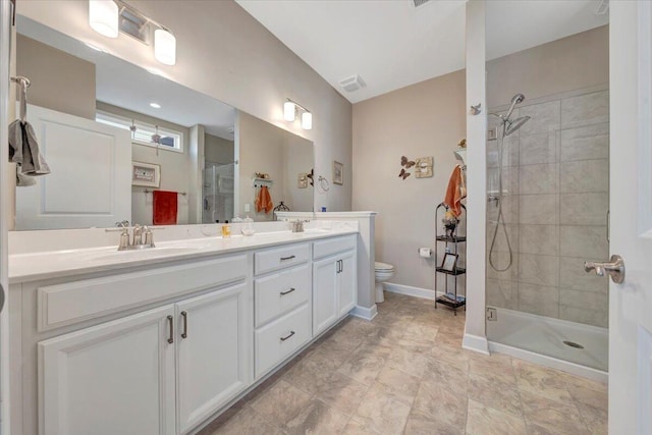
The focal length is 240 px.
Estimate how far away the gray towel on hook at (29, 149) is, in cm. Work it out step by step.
Opposite edges: (12, 122), (34, 177)
Real size ≈ 22.8 cm
Size in the image = √((34 − 12)² + (177 − 122)²) = 59 px
Distance = focal length × real size ÷ size in the image = 240 × 22.8 ÷ 59 = 92.7 cm
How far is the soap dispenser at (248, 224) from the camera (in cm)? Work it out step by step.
Opposite edges: (248, 214), (245, 235)
Real size ≈ 17.7 cm
Size in the image = √((248 − 245)² + (235 − 214)²) = 21 px
Distance = focal length × real size ÷ size in the image = 240 × 17.7 ÷ 21 = 202.3 cm
